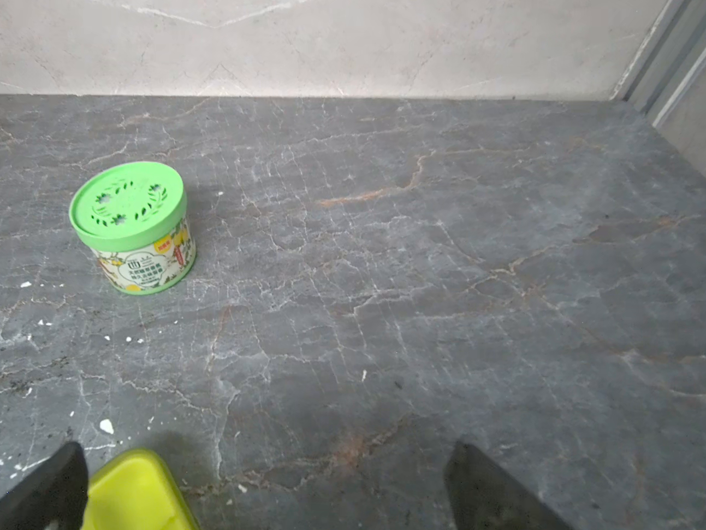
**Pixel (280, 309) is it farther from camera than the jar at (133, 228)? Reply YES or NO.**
YES.

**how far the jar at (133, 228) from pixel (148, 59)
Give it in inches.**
About 12.7 in.

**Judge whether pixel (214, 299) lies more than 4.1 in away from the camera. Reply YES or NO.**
YES.

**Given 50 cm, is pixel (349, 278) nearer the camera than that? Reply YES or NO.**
YES.

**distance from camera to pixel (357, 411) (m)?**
Roughly 0.194 m.

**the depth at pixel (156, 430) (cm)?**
About 17.1 cm.

